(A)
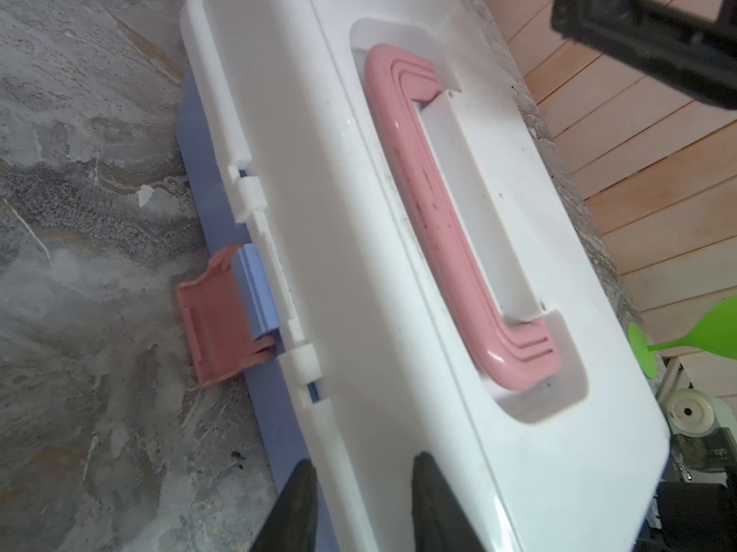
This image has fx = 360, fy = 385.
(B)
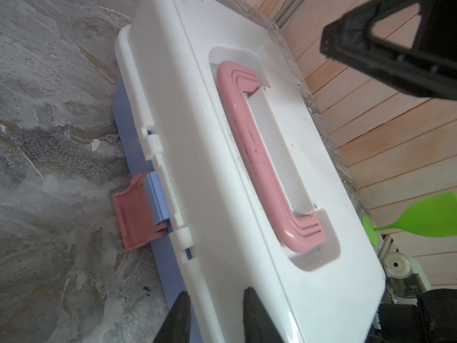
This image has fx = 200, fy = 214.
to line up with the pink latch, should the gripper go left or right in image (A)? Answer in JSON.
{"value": "left"}
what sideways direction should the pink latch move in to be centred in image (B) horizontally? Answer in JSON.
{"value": "right"}
